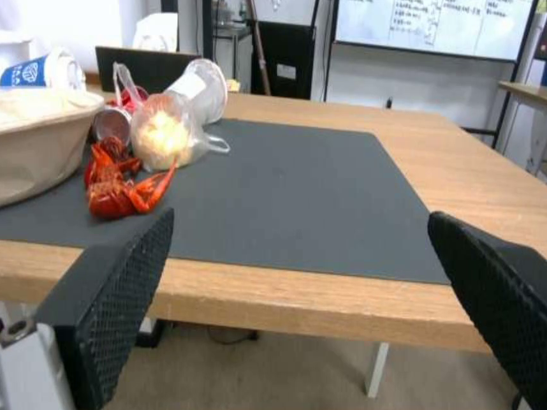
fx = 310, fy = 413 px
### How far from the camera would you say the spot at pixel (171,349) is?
111.4 centimetres

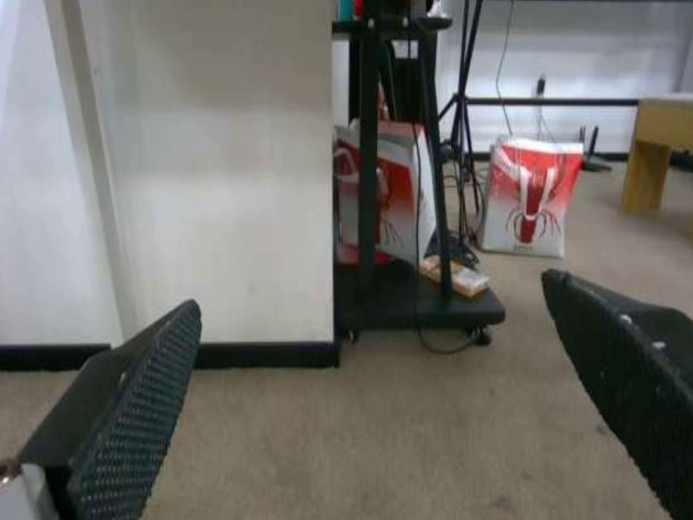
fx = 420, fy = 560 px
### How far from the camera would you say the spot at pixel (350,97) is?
120.1 centimetres

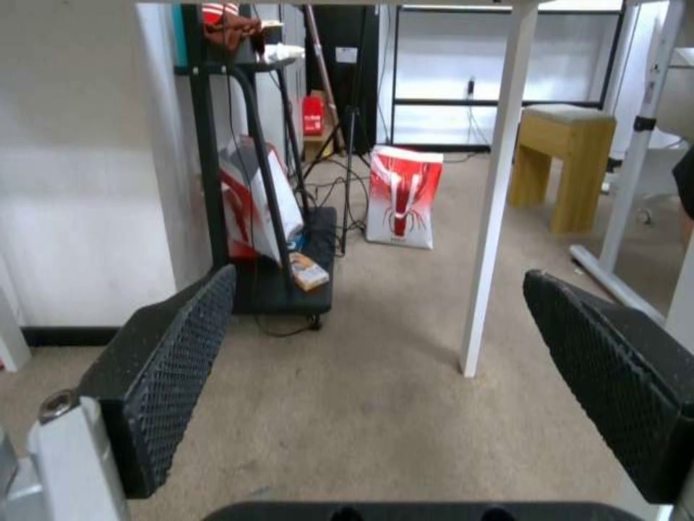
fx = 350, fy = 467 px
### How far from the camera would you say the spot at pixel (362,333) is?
105.5 centimetres

